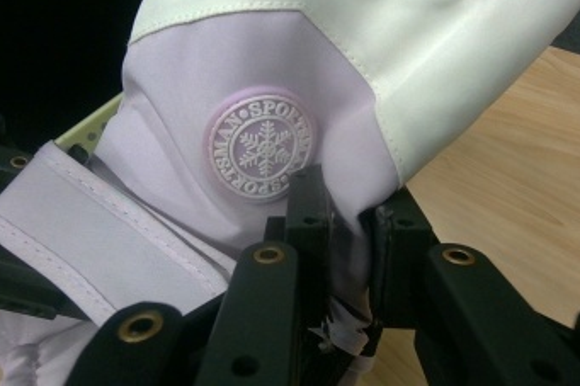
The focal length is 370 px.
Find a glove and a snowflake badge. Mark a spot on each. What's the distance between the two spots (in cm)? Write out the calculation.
Glove: pixel (291, 73), depth ≈ 8.1 cm
Snowflake badge: pixel (262, 135), depth ≈ 8.4 cm
Difference in the image plane ≈ 1.5 cm
Depth difference = 8.4 - 8.1 = 0.3 cm
Straight-line distance = √(difference in the image plane² + depth difference²) = √(1.5² + 0.3²) = 1.5 cm
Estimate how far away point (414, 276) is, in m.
0.076
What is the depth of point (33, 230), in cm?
8.2
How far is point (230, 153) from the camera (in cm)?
8.4
